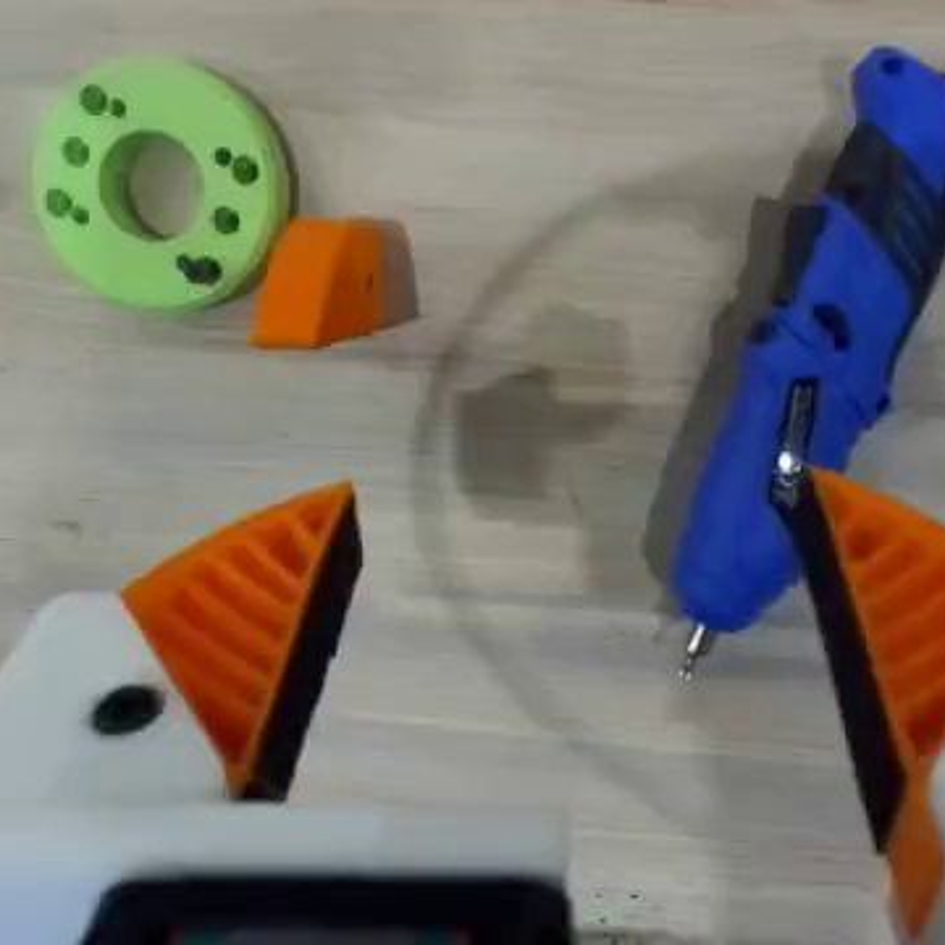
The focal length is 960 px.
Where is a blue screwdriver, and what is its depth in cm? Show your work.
Pixel: (864, 250)
Edges: (717, 632), (928, 69)
Size in the image = √((928 - 717)² + (632 - 69)²) = 601 px
Physical size ≈ 20.2 cm
Distance = focal length × physical size / size in the image = 960 × 20.2 / 601 = 32.3 cm
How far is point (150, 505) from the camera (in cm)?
38.5
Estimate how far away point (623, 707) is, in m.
0.393
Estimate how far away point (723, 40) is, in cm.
34.5
